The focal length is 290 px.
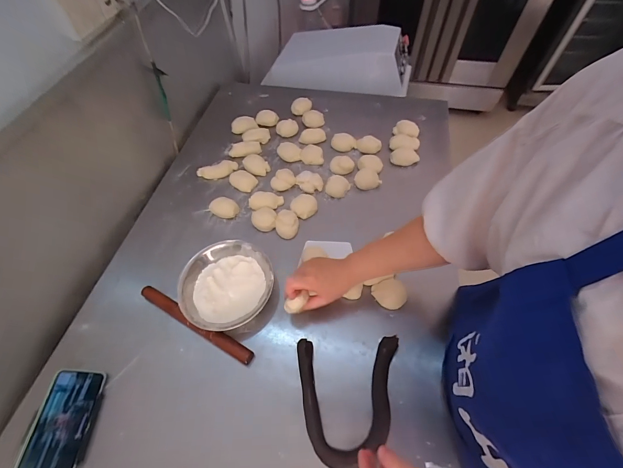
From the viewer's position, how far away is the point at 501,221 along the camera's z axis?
0.964 ft

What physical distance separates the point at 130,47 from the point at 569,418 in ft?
3.110

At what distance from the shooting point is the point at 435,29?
158.4cm

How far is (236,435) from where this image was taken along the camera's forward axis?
1.642 feet

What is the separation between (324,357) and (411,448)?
0.644ft

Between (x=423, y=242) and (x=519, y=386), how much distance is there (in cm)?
25.2

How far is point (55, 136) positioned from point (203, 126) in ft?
1.083

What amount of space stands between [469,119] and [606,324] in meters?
2.114

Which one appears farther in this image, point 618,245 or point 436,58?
point 436,58

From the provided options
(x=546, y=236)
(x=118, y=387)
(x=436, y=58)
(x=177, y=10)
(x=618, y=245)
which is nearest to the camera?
(x=618, y=245)

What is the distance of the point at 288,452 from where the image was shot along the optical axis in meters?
0.483

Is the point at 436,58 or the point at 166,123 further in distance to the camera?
the point at 436,58

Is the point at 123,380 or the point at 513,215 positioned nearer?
the point at 513,215

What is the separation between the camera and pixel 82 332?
593 mm

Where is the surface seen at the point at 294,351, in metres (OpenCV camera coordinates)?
(-0.033, 0.228, 0.568)

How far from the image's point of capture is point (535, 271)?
239mm

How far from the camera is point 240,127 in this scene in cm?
89.0

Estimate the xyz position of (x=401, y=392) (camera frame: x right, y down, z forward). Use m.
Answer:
(0.158, 0.279, 0.518)

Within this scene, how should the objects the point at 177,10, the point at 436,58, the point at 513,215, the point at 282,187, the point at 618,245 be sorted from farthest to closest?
the point at 436,58 → the point at 177,10 → the point at 282,187 → the point at 513,215 → the point at 618,245

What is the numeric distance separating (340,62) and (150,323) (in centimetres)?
95.0

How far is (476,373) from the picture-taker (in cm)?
34.6

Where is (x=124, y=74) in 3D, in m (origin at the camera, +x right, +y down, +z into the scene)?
(-0.440, -0.375, 0.687)

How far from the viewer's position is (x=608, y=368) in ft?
0.594
